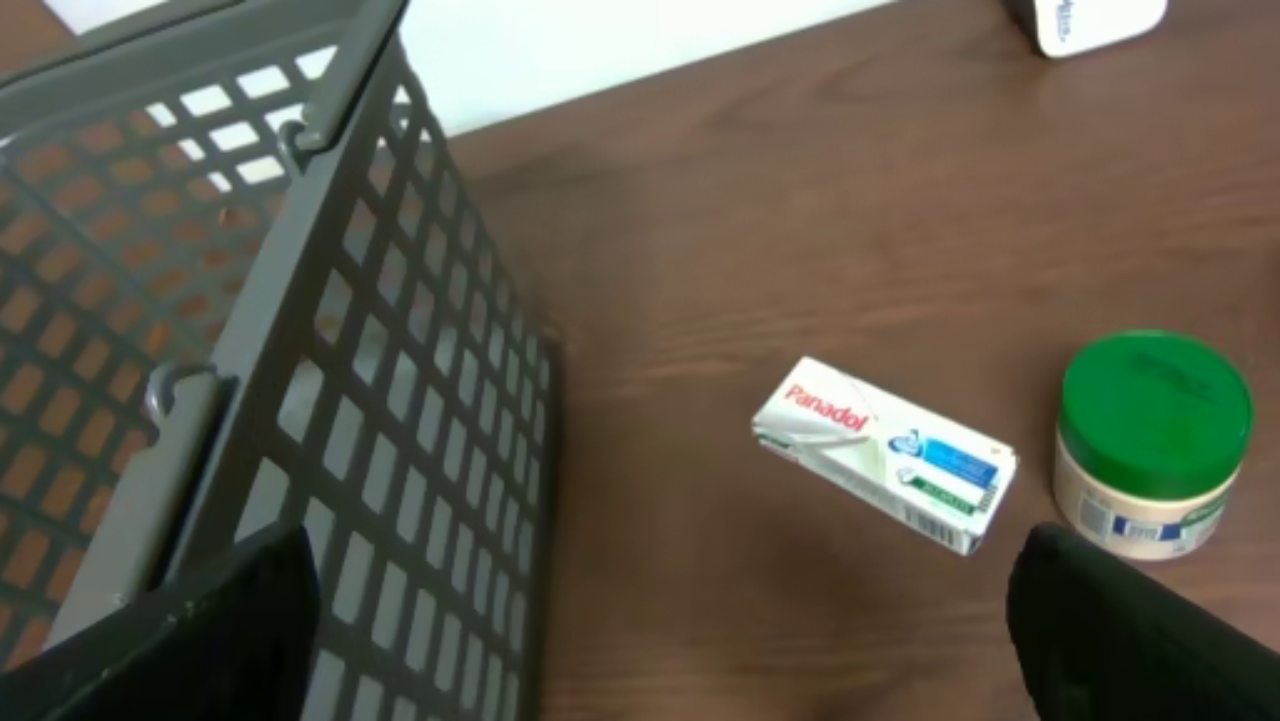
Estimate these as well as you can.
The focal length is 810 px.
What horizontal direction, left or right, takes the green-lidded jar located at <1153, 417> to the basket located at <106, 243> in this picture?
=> left
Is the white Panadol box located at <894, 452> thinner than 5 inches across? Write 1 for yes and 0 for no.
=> 1
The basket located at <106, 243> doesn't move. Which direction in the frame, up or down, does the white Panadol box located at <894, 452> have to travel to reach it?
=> up
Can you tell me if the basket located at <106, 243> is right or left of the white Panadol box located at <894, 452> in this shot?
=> left
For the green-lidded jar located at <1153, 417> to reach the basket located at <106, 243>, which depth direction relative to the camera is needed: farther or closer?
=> farther
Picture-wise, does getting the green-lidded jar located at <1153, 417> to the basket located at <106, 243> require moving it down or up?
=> up
